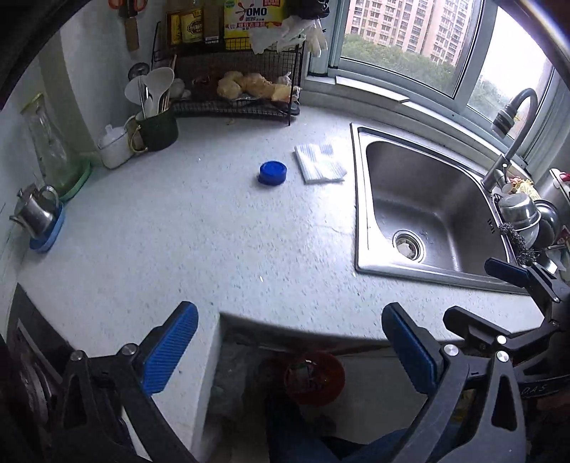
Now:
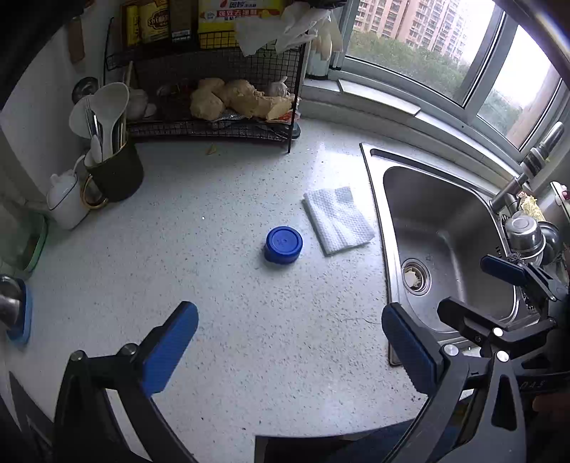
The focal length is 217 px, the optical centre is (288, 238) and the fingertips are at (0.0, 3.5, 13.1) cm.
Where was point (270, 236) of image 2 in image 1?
[263, 165]
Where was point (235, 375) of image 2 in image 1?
[217, 253]
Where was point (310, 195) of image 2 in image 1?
[299, 147]
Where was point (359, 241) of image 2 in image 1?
[334, 177]
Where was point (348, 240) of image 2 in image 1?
[325, 175]
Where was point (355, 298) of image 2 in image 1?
[326, 213]
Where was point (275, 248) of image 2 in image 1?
[265, 172]
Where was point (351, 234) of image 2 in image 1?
[328, 172]
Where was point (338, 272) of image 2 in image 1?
[313, 194]
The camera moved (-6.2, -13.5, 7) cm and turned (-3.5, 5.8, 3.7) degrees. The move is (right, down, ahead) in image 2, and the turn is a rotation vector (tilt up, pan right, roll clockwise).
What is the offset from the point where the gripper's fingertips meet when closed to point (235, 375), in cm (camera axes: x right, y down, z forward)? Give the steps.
Match in image 1: (217, 253)
Lens distortion: too large to triangulate
Estimated depth ≈ 19.3 cm
Right of the camera ≈ -5.6 cm
Down from the camera ≈ 14.6 cm
From the fingertips = (right, down, depth) - fingertips = (-5.6, 14.6, 19.3) - (0.0, 3.5, 13.1) = (-5.6, 11.1, 6.2) cm
Would the fingertips close on that exact spot? no
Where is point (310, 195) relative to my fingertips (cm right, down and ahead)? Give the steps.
Match in image 1: (299, 147)
Lens distortion: too large to triangulate
Estimated depth ≈ 30.6 cm
Right of the camera ≈ 3.2 cm
Down from the camera ≈ -6.2 cm
From the fingertips = (right, down, depth) - fingertips = (3.2, -6.2, 30.6) - (0.0, 3.5, 13.1) = (3.2, -9.7, 17.5) cm
Would the fingertips close on that exact spot? no
